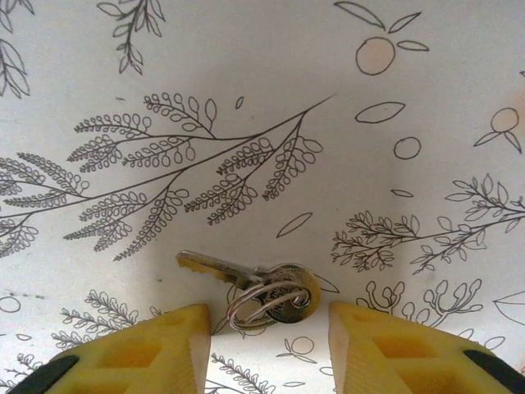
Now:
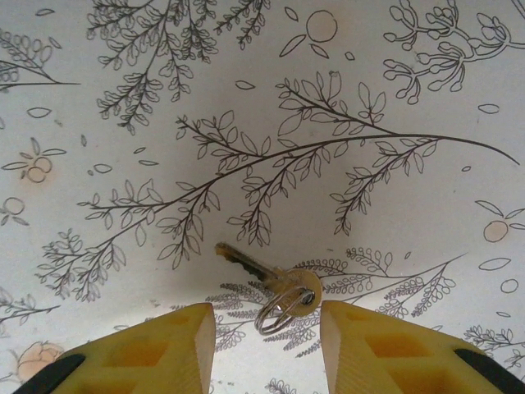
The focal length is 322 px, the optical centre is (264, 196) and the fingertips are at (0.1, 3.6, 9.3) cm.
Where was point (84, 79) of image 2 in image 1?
out of view
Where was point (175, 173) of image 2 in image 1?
out of view
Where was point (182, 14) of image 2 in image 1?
out of view
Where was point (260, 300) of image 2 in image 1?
[42, 180]
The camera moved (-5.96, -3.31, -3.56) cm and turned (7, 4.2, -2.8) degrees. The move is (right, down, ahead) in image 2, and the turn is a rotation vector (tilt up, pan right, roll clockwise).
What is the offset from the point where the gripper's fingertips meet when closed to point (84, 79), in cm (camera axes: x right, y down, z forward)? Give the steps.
Same point in image 1: out of view, so can't triangulate
Depth ≈ 9.2 cm
Right of the camera = (x - centre x) * depth / focal length = (84 - 264) * 9.2 / 322 = -5.1 cm
Down from the camera = (y - centre y) * depth / focal length = (79 - 196) * 9.2 / 322 = -3.3 cm
Offset = (right, down, depth) - fingertips = (-5.1, -3.3, 9.2) - (0.1, 3.6, 9.3) = (-5.2, -6.9, -0.1) cm
If I closed now, would that point be between the fingertips? no
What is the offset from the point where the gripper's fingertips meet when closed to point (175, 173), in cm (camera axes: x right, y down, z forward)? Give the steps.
Same point in image 1: out of view, so can't triangulate
Depth ≈ 10.0 cm
Right of the camera = (x - centre x) * depth / focal length = (175 - 264) * 10.0 / 322 = -2.8 cm
Down from the camera = (y - centre y) * depth / focal length = (173 - 196) * 10.0 / 322 = -0.7 cm
Offset = (right, down, depth) - fingertips = (-2.8, -0.7, 10.0) - (0.1, 3.6, 9.3) = (-2.9, -4.3, 0.7) cm
If I closed now, would that point be between the fingertips? no
